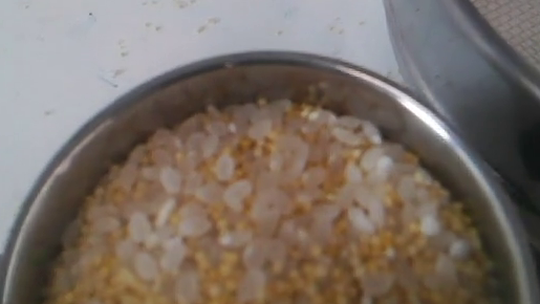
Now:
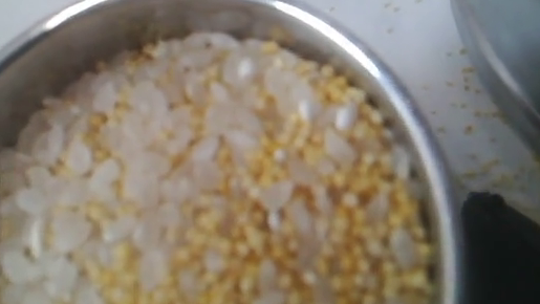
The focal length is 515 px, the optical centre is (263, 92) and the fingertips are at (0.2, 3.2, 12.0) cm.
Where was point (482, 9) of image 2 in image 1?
[411, 34]
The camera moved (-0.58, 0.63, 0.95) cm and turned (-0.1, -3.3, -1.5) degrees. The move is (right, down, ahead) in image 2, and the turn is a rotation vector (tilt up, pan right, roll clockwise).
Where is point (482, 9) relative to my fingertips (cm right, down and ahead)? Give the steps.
Match in image 1: (411, 34)
Lens distortion: small
Corrected for the turn = (411, 34) rotated by (0.1, 3.3, 1.5) degrees = (445, 36)
Parallax in x = 445 − 482 = -37 px
Pixels from centre = 445 − 263 = 182 px
Depth = (focal length × move right − pixels from centre × move ahead) / parallax = (515 × (-0.58) − 182 × 0.95) / (-37) = (-298.7 − 172.9) / (-37) = -471.6 / (-37) = 12.7 cm
Right of the camera = (x − centre x) × depth / focal length = (482 − 263) × 12.7 / 515 = 5.4 cm
Down from the camera = (y − centre y) × depth / focal length = (9 − 92) × 12.7 / 515 = -2.0 cm
From the fingertips = (right, down, depth) − fingertips = (5.4, -2.0, 12.7) − (0.2, 3.2, 12.0) = (5.2, -5.2, 0.7) cm
Would the fingertips close on that exact spot? no
